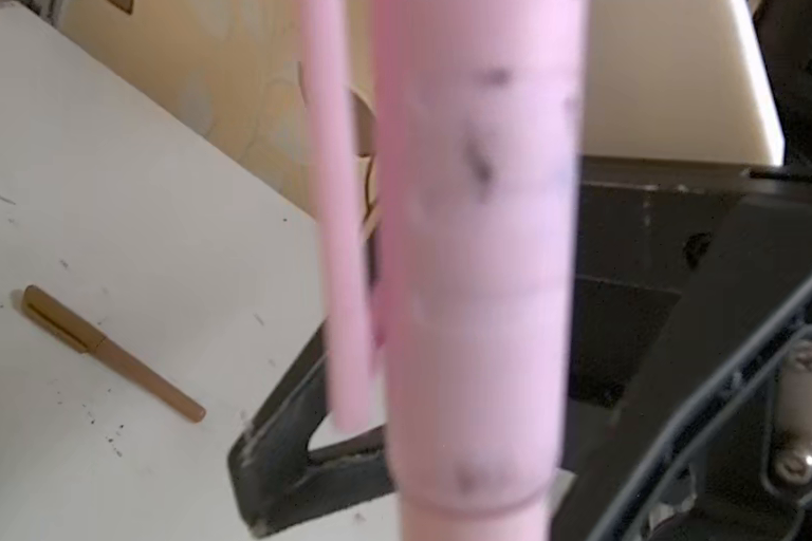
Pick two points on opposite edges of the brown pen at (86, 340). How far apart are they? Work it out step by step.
Actual span: about 13.6 cm
Edges: (23, 295), (200, 420)
Apparent span = sqrt((200 - 23)^2 + (420 - 295)^2) = 217 px
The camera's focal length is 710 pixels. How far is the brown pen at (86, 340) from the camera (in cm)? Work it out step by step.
Distance = focal length * actual span / apparent span = 710 * 13.6 / 217 = 44.5 cm
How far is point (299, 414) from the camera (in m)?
0.124
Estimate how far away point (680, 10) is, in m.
0.124
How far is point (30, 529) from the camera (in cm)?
37.3
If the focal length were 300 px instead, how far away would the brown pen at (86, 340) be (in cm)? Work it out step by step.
Distance = focal length * actual span / apparent span = 300 * 13.6 / 217 = 18.8 cm
